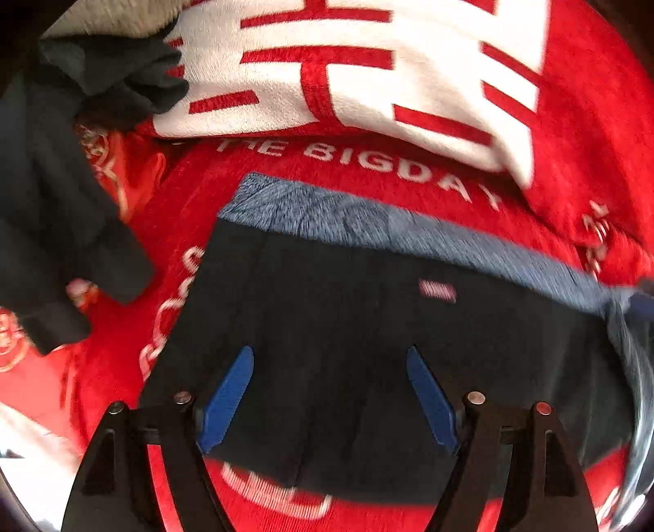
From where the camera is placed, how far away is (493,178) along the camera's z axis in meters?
0.192

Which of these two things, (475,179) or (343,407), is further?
(475,179)

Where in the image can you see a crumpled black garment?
(53, 205)

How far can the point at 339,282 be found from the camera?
15.6 cm

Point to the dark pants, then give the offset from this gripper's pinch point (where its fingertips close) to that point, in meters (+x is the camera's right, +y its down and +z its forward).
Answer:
[348, 327], offset (0.011, -0.006, 0.014)

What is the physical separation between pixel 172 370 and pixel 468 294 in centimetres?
20.1

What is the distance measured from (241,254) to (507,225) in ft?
0.709

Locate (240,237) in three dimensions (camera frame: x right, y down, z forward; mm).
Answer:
(-64, -30, 174)

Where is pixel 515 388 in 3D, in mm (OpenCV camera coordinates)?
(127, 75, 125)

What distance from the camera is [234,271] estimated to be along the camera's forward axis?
163mm

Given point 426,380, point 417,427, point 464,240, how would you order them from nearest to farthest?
point 426,380 → point 417,427 → point 464,240

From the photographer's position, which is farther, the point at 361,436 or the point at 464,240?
the point at 464,240

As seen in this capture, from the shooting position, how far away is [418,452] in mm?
112

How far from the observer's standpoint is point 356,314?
14.8cm

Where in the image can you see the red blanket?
(572, 143)

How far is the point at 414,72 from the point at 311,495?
0.290 m

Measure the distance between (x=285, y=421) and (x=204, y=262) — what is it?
121 millimetres

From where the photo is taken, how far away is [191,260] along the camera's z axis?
0.169m

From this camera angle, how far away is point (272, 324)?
0.478ft

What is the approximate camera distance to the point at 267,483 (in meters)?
0.107
